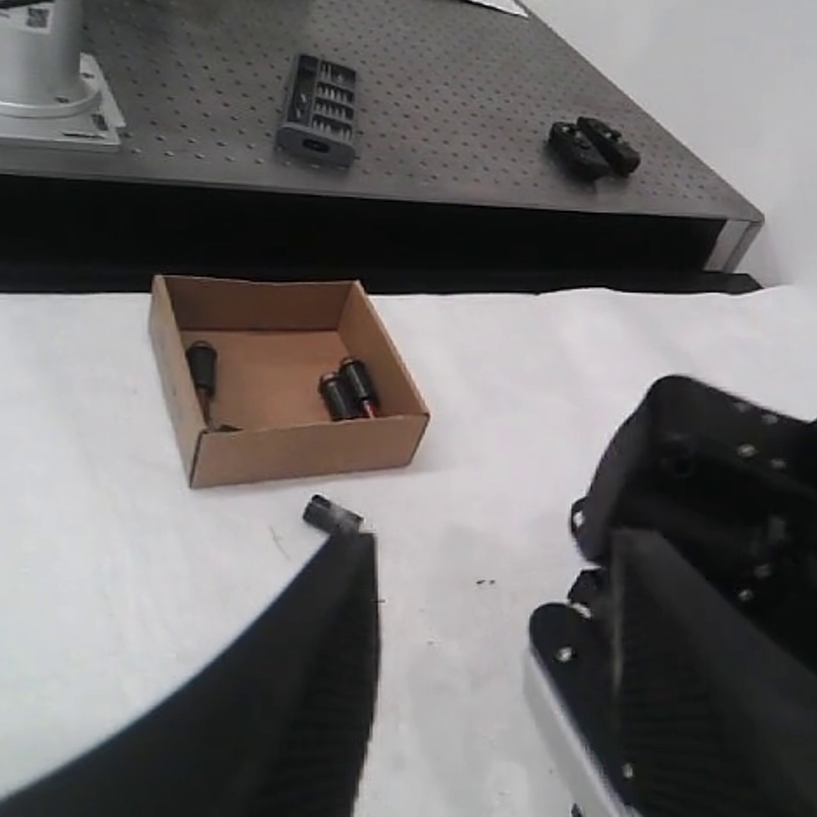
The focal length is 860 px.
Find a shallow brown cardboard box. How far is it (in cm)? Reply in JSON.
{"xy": [300, 448], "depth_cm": 53.1}
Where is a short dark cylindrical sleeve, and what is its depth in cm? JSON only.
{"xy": [330, 516], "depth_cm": 52.6}
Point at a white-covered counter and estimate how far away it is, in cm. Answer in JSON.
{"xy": [67, 558], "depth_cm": 46.1}
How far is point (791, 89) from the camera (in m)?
0.994
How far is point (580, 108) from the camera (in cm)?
111.6
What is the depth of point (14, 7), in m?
0.608
